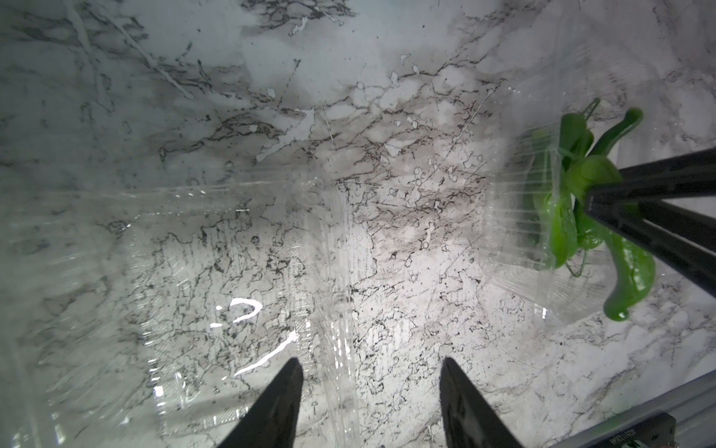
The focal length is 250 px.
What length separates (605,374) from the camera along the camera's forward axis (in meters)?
0.29

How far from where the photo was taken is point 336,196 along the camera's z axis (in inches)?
6.79

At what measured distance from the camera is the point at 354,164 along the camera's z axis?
17.3 centimetres

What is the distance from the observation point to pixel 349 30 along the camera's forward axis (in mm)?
161

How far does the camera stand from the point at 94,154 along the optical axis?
0.13 meters

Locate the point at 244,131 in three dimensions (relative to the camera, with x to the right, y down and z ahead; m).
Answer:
(-0.073, -0.054, 0.151)

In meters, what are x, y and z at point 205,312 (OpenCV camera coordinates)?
(-0.100, 0.050, 0.156)

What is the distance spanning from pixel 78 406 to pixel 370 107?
24.2cm

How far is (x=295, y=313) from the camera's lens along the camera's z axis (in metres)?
0.17

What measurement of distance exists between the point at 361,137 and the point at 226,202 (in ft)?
0.31

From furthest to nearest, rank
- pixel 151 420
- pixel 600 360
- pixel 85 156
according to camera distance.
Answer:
1. pixel 600 360
2. pixel 151 420
3. pixel 85 156

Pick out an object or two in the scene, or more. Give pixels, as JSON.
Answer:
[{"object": "clear container", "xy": [504, 240]}]

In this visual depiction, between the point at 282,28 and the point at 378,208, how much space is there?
120mm

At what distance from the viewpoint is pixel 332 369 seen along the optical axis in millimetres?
186

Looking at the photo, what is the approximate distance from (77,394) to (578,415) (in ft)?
1.46

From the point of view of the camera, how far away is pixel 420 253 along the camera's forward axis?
0.20 metres

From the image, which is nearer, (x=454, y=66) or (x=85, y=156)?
(x=85, y=156)

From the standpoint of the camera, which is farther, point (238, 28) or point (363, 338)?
point (363, 338)
